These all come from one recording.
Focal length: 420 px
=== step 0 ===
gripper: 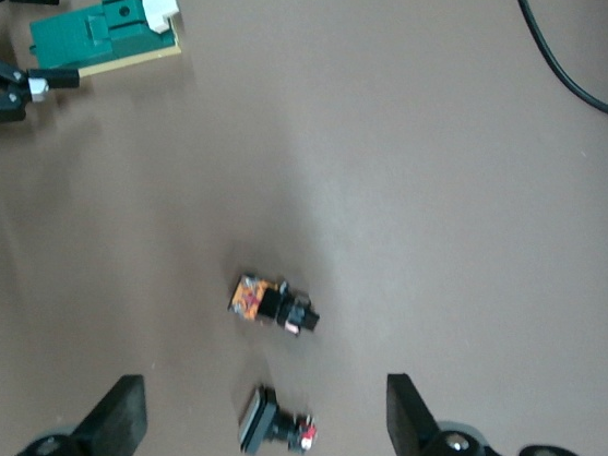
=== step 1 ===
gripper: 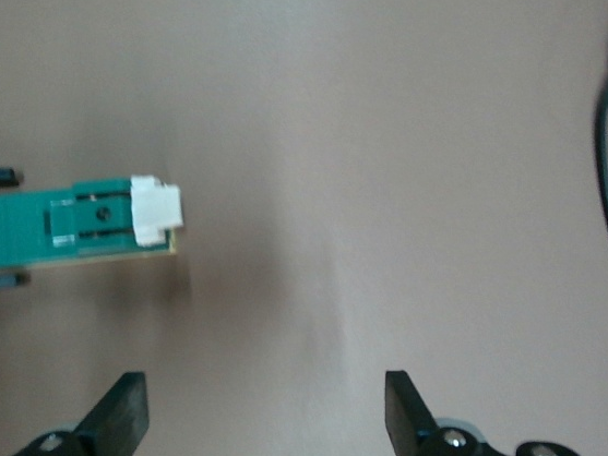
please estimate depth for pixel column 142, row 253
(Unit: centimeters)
27.7
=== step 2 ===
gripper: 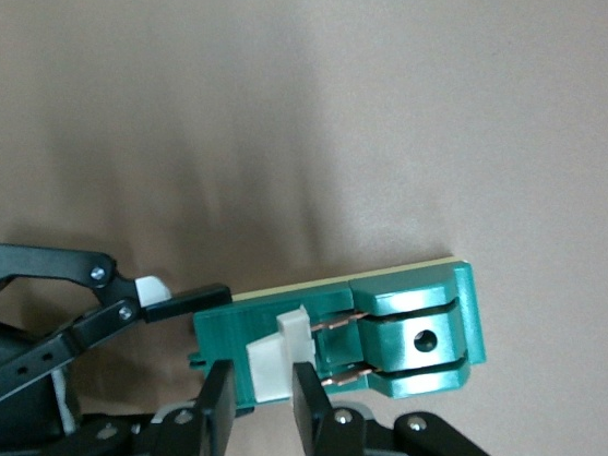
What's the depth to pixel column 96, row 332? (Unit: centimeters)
16.0
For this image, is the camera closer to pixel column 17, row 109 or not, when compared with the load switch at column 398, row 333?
No.
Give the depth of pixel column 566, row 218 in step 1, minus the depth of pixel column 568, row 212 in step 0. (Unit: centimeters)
-8.2
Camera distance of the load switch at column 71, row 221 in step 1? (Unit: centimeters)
24.6
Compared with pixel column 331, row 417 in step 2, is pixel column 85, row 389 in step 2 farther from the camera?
Yes.
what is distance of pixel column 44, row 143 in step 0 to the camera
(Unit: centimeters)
38.8
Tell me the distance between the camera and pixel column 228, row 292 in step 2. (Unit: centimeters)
18.4
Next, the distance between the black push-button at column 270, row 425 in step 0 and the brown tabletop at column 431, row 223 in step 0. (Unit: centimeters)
23.1
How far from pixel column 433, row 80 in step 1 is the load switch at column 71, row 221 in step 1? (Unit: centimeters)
26.4
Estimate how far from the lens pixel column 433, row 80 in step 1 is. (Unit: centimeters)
31.3
